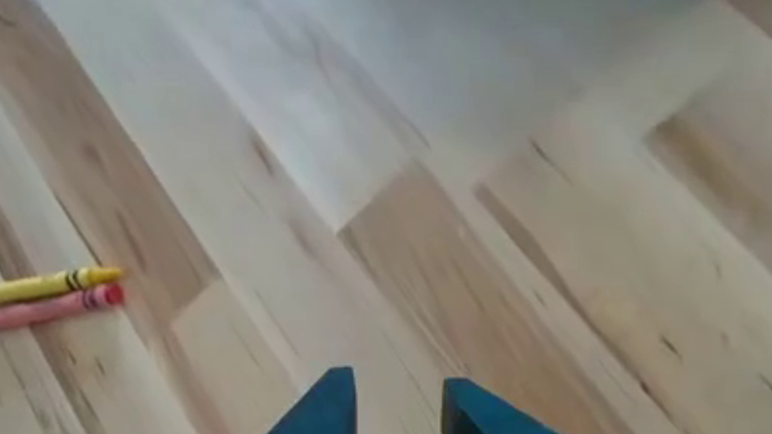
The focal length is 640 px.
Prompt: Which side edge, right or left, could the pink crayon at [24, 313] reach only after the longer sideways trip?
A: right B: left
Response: A

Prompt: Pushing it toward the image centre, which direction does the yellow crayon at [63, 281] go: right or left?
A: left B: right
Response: B

